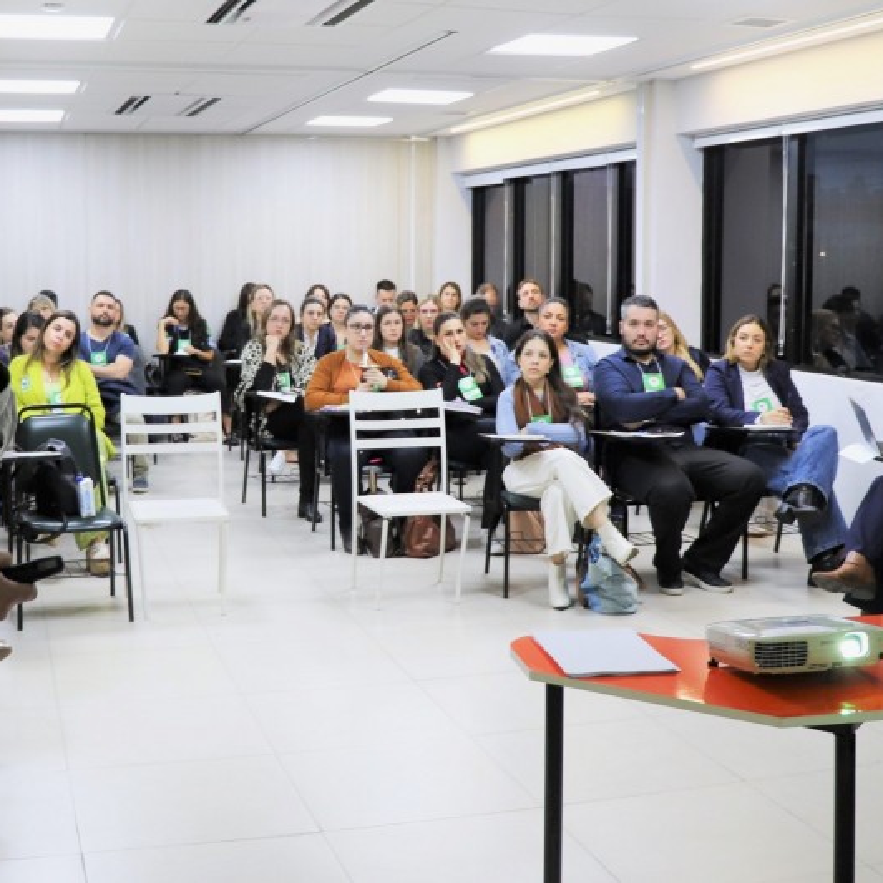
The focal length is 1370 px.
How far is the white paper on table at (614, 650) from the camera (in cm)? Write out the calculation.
Opposite edges: (533, 636), (678, 670)
Physical size ≈ 31.2 cm
Apparent size = √((678 − 533)² + (670 − 636)²) = 149 px
Depth = focal length × physical size ÷ apparent size = 1370 × 31.2 ÷ 149 = 286.9 cm
